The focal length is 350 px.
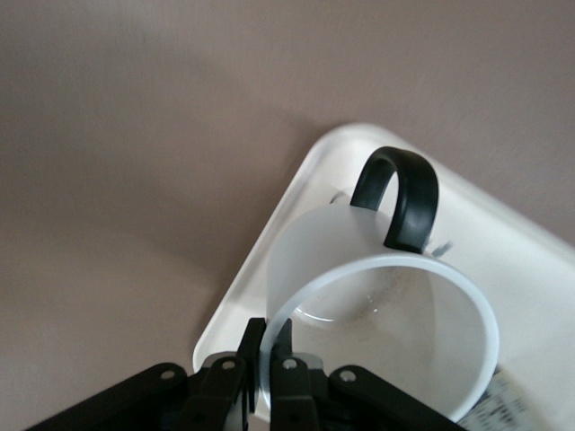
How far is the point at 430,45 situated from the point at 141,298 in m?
0.248

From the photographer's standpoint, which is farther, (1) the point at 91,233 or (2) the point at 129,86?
(1) the point at 91,233

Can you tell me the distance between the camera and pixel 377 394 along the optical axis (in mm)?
102

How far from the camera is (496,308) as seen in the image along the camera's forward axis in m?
0.244

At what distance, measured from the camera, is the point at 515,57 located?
0.200 m

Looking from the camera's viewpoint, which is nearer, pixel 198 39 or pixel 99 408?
pixel 99 408

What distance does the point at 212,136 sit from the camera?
21.5cm

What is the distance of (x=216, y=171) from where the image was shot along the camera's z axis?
221 mm

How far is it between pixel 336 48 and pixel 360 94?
0.029 m

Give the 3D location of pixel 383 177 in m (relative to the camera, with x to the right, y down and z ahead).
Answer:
(0.045, -0.020, 0.169)

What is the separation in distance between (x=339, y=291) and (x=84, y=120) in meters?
0.189

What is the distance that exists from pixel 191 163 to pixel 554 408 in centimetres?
32.6

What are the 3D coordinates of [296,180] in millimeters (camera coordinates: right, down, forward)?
(3, -24, 212)

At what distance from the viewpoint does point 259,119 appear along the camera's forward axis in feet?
0.694

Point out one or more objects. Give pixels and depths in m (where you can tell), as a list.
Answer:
- cup [359, 270]
- handle [399, 192]: 0.129 m

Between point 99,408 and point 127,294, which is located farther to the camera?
point 127,294

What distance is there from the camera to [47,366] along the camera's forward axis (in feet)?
0.863

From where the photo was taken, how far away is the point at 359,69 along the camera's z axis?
7.99 inches
